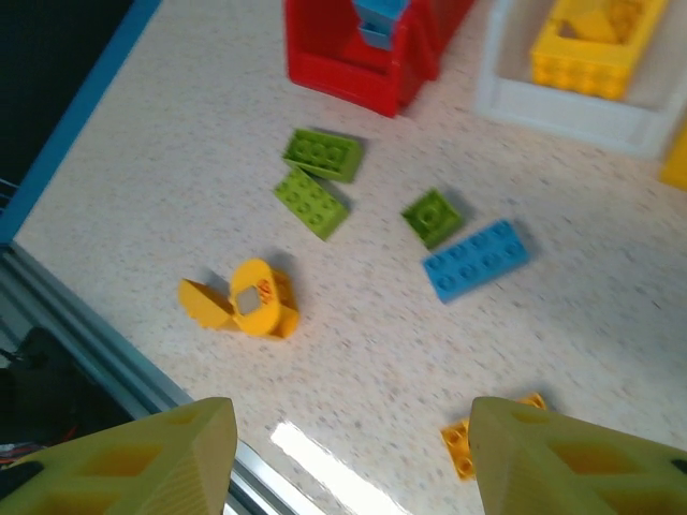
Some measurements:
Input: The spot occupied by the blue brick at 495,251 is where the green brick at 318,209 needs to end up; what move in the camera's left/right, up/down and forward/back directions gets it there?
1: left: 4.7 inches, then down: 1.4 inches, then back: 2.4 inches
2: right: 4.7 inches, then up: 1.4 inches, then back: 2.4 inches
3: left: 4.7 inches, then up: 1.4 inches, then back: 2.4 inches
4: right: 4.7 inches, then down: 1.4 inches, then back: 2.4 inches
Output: 4: right: 4.7 inches, then down: 1.4 inches, then back: 2.4 inches
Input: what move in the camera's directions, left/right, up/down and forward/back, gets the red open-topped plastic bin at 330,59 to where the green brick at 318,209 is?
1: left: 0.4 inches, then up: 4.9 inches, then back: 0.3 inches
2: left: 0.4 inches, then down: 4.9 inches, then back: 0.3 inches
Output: 2: left: 0.4 inches, then down: 4.9 inches, then back: 0.3 inches
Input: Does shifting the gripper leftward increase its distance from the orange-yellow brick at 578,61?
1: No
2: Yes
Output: 2: Yes
